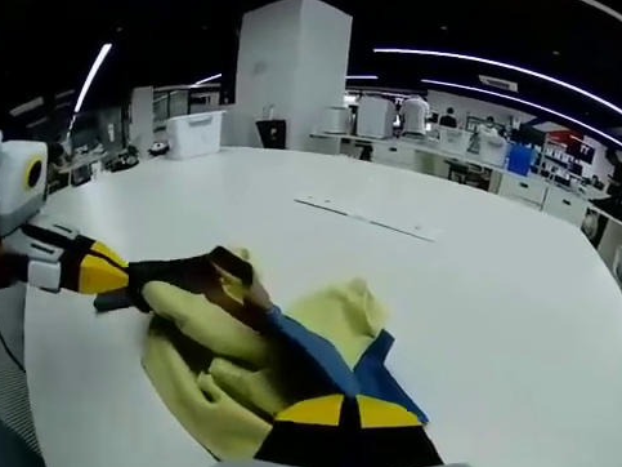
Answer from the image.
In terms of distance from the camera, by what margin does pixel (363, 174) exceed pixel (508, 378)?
~68.5 centimeters.

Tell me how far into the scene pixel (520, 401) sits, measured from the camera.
~14.4 centimeters.

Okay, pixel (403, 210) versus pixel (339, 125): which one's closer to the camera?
Pixel (403, 210).

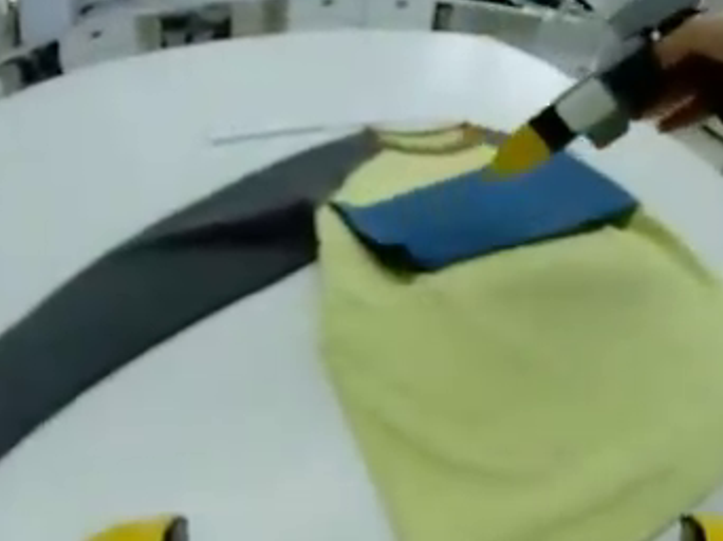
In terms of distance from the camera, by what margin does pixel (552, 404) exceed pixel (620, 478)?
~3.6 centimeters.

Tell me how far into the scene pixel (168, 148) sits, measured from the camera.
~43.6 centimeters.

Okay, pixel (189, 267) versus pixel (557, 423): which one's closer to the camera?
Pixel (557, 423).

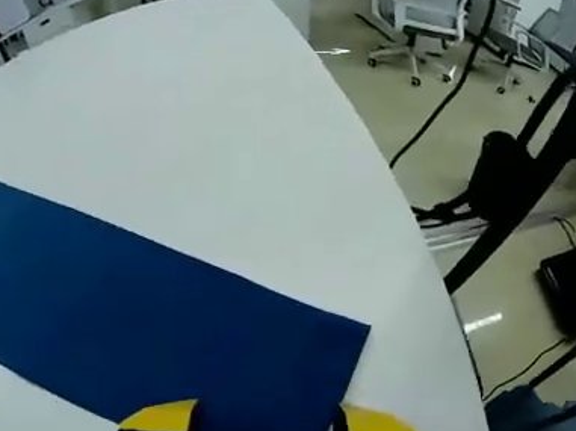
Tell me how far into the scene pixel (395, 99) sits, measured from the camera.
~171.7 centimeters.

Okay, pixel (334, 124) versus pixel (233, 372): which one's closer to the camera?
Pixel (233, 372).

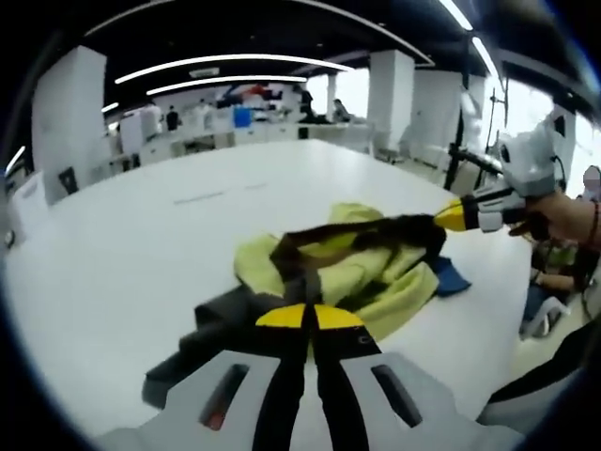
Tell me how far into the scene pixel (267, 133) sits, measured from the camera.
~216.5 centimeters.

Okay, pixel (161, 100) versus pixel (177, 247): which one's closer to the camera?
Pixel (177, 247).

